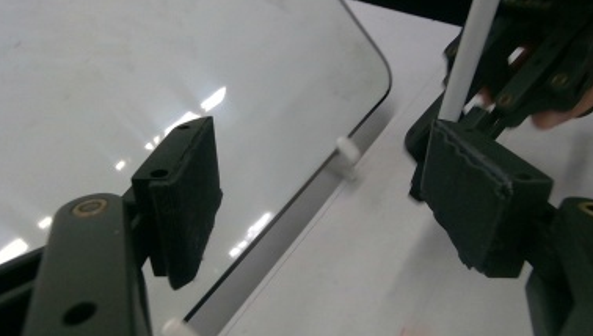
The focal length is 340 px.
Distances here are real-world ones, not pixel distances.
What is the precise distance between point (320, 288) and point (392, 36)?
35.6 cm

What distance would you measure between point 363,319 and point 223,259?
9.3 centimetres

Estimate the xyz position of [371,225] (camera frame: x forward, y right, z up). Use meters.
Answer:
(0.253, 0.056, -0.043)

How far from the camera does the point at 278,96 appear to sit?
0.248 metres

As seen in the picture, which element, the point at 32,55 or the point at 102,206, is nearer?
the point at 102,206

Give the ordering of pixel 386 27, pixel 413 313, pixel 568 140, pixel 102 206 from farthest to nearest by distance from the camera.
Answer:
pixel 386 27
pixel 568 140
pixel 413 313
pixel 102 206

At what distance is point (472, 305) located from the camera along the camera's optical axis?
21.0cm

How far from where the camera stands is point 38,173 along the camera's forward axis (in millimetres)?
165

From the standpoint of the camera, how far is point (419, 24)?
0.470 metres

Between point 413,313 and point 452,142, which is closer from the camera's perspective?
point 452,142

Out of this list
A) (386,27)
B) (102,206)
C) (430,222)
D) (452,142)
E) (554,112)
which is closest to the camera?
(102,206)

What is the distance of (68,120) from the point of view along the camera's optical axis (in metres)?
0.177

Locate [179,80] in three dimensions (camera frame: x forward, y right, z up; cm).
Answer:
(21.3, -7.3, 5.4)

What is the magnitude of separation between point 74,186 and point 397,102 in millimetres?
292

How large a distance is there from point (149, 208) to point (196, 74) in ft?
0.534

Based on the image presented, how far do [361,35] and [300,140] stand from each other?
13.3cm

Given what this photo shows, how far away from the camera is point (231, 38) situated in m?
0.241

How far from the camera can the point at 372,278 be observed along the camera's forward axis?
0.224 metres

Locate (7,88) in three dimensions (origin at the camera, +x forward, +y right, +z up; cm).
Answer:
(16.7, -14.2, 3.9)

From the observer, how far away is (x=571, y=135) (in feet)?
1.030

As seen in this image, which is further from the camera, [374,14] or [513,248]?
[374,14]

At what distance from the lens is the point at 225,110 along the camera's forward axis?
22.4 cm

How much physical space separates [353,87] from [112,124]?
0.615ft
